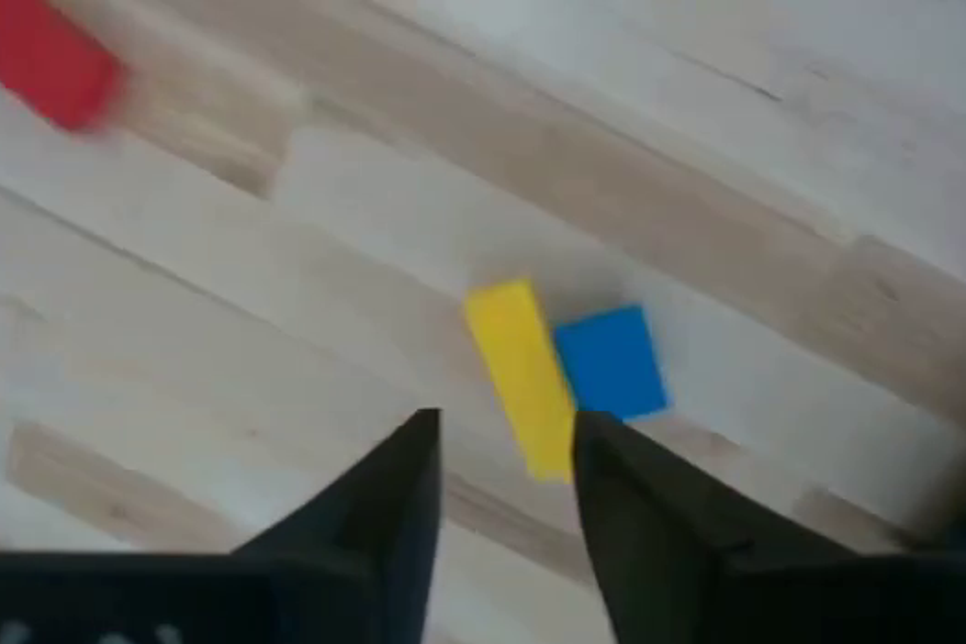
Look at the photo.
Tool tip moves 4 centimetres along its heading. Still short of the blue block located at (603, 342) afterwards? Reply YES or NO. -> YES
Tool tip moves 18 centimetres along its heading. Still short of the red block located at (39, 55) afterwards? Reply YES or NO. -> NO
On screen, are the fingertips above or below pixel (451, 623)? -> The fingertips appear above pixel (451, 623) in the frame.
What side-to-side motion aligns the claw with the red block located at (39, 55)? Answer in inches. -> 6.2 inches left or so.
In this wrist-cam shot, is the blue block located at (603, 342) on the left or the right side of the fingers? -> The blue block located at (603, 342)? right.
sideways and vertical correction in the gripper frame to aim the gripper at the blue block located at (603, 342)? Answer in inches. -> It's 1.7 inches right and 0.8 inches down in the gripper's frame.
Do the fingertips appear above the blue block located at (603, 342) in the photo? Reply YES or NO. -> NO.
